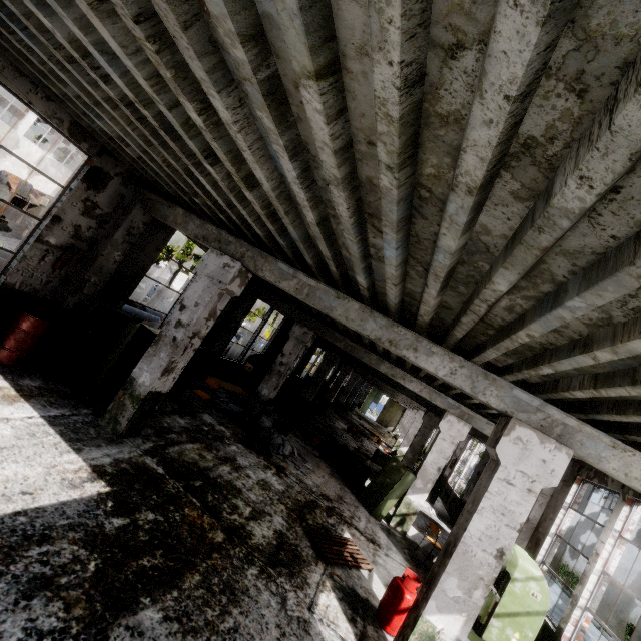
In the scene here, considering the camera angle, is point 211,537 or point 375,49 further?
point 211,537

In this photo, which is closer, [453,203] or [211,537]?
[453,203]

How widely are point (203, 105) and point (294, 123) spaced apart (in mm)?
1074

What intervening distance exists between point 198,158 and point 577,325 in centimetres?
485

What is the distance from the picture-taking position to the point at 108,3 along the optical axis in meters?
2.48

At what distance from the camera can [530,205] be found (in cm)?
200

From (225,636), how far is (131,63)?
5.90 metres

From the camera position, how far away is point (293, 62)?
1.81 m

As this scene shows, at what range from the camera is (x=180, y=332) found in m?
6.10

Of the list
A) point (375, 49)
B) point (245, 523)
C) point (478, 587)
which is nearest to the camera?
point (375, 49)

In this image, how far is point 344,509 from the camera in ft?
29.5

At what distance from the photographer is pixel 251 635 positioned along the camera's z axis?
3787 millimetres

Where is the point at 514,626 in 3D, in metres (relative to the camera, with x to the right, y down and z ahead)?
(3.87, 6.12, 6.41)

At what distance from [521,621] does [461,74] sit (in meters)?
9.31

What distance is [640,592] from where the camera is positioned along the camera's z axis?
16.4 meters

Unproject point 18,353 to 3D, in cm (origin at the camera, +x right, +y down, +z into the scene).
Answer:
(-568, 61, 603)

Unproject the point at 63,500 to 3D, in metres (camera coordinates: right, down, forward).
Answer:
(-3.21, 2.25, 4.01)

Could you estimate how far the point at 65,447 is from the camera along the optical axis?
16.1ft

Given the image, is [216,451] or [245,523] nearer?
[245,523]

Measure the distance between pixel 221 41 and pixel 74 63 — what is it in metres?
2.80

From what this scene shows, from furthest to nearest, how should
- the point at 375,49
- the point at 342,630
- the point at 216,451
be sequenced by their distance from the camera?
the point at 216,451 > the point at 342,630 > the point at 375,49

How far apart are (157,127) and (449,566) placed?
674 centimetres

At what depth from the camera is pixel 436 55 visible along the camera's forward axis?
1515 mm
